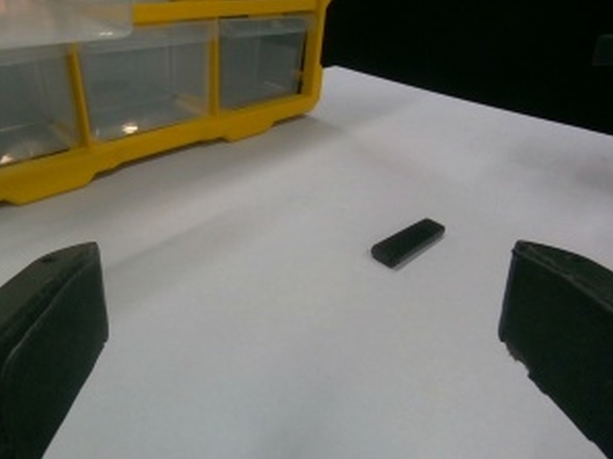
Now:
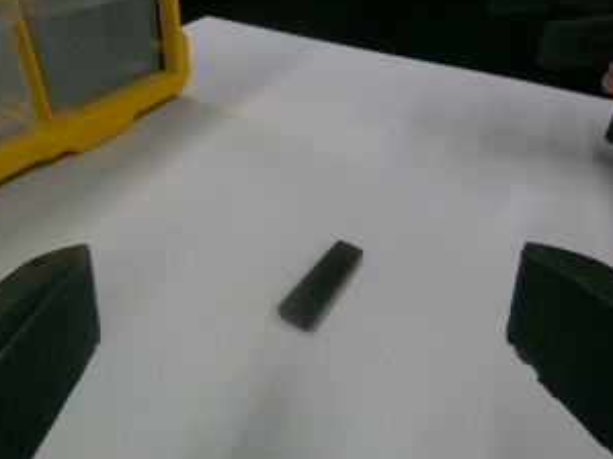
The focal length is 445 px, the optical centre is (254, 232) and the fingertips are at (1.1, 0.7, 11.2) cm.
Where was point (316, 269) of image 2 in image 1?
[405, 230]
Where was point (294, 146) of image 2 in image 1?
[398, 159]
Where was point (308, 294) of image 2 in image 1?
[397, 243]
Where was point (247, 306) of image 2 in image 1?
[344, 248]
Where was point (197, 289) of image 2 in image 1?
[309, 232]
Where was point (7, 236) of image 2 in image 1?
[177, 181]
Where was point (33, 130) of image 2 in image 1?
[203, 117]
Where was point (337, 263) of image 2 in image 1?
[423, 230]
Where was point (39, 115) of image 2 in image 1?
[210, 108]
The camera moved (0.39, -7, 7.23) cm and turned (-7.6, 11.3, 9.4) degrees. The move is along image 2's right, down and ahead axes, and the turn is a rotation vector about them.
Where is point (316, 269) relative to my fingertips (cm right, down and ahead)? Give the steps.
In image 1: (405, 230)
Lens distortion: small
Without the rotation = (405, 230) rotated by (7.6, -11.3, -9.4) degrees = (307, 155)
Disparity in y = 155 - 269 = -114 px
Pixels from centre = 155 - 232 = -77 px
Depth = (focal length · move down - pixels from centre · move ahead) / disparity = (445 · (-7) - (-77) · 7.23) / (-114) = (-3115 - (-556.71)) / (-114) = -2558.29 / (-114) = 22.4 cm
Right of the camera = (x - centre x) · depth / focal length = (316 - 254) · 22.4 / 445 = 3.1 cm
Down from the camera = (y - centre y) · depth / focal length = (269 - 232) · 22.4 / 445 = 1.9 cm
From the fingertips = (right, down, depth) - fingertips = (3.1, 1.9, 22.4) - (1.1, 0.7, 11.2) = (2.0, 1.2, 11.2) cm
Would closing now pinch that exact spot? no
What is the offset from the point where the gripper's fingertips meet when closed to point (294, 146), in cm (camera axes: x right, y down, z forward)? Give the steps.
In image 1: (398, 159)
Lens distortion: small
Without the rotation = (398, 159) rotated by (7.6, -11.3, -9.4) degrees = (291, 85)
Disparity in y = 85 - 146 = -61 px
Pixels from centre = 85 - 232 = -147 px
Depth = (focal length · move down - pixels from centre · move ahead) / disparity = (445 · (-7) - (-147) · 7.23) / (-61) = (-3115 - (-1062.81)) / (-61) = -2052.19 / (-61) = 33.6 cm
Right of the camera = (x - centre x) · depth / focal length = (294 - 254) · 33.6 / 445 = 3.0 cm
Down from the camera = (y - centre y) · depth / focal length = (146 - 232) · 33.6 / 445 = -6.5 cm
From the fingertips = (right, down, depth) - fingertips = (3.0, -6.5, 33.6) - (1.1, 0.7, 11.2) = (1.9, -7.2, 22.4) cm
Would closing now pinch that exact spot? no
